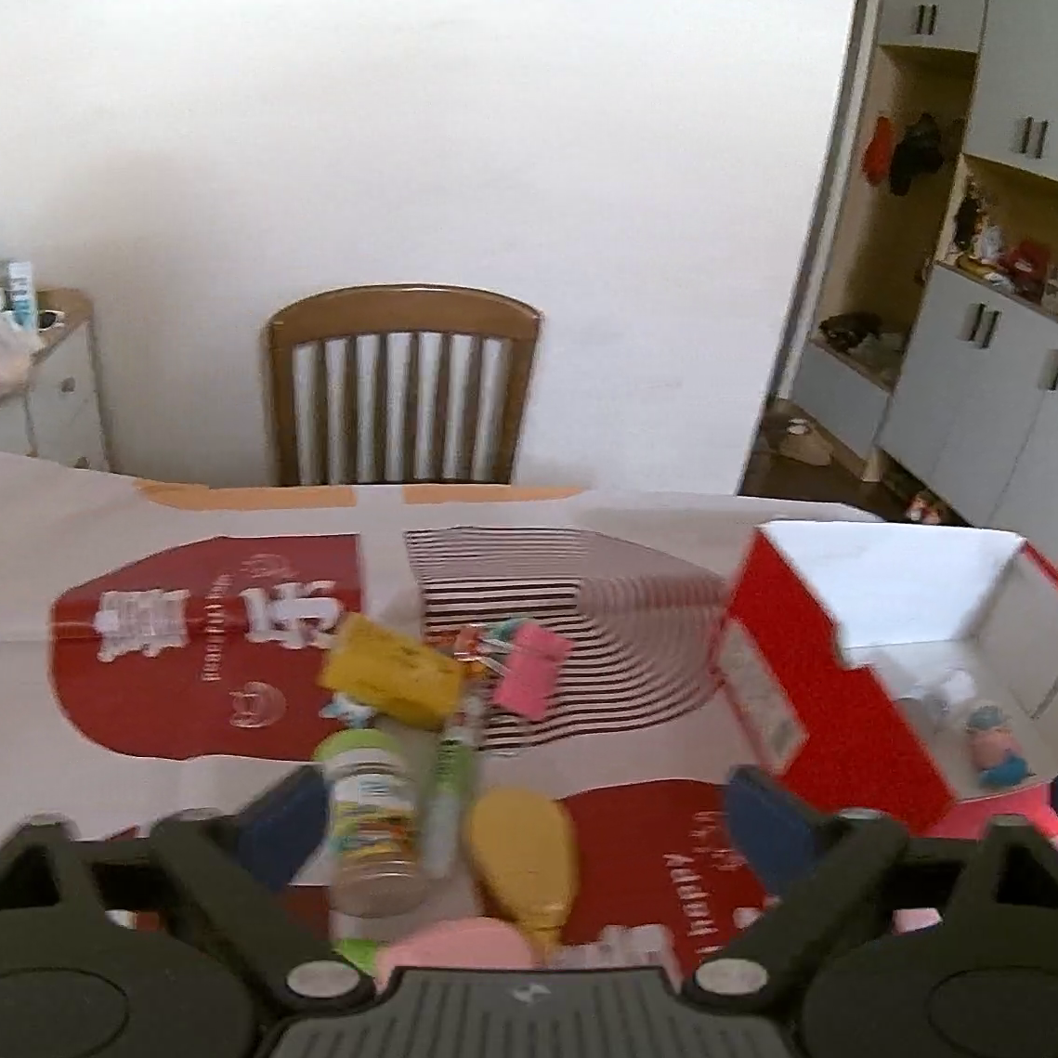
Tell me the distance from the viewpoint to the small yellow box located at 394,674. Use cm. ~35.6 cm
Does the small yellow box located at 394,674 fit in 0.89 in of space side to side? No
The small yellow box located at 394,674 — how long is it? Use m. ~0.072 m
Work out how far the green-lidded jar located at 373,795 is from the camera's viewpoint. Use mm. ~291 mm
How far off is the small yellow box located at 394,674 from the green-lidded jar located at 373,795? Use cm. ~8.0 cm
